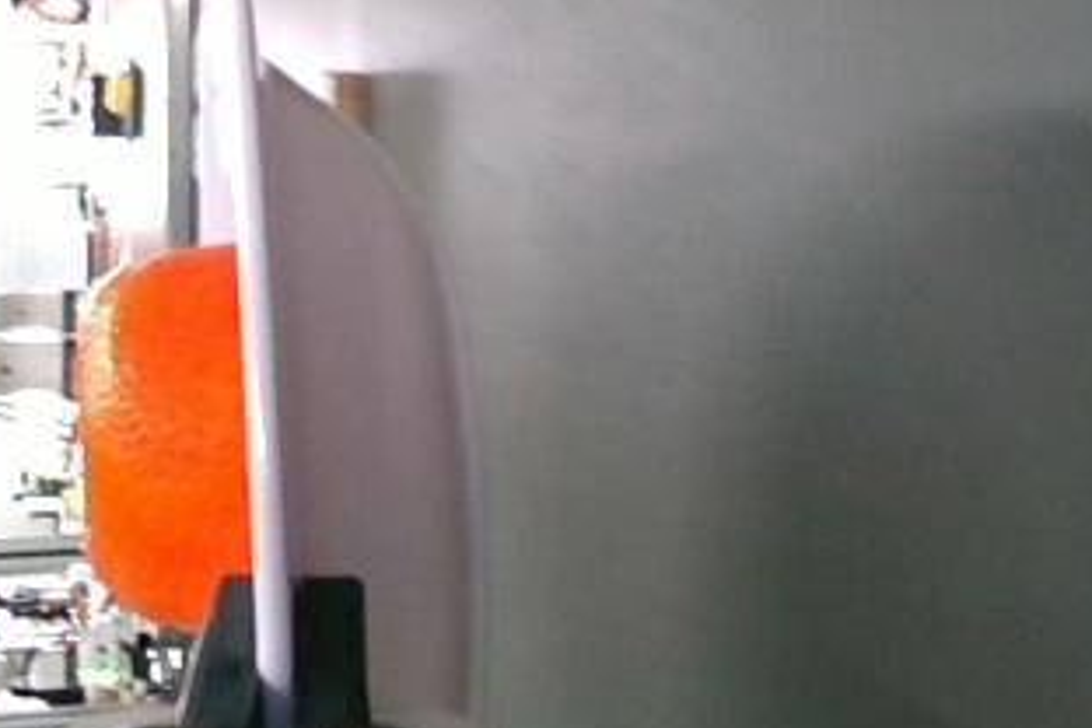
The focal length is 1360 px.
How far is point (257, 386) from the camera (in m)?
0.156
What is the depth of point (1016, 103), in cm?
22.2
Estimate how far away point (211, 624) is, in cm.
14.8
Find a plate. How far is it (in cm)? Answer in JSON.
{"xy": [365, 372], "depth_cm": 17.2}
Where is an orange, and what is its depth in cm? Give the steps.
Position in the image: (159, 435)
Edge pixels: (155, 258), (170, 629)
Span in pixels = √((170 - 155)² + (629 - 258)²) = 371 px
Physical span ≈ 5.8 cm
Distance = focal length · physical span / span in pixels = 1360 · 5.8 / 371 = 21.3 cm
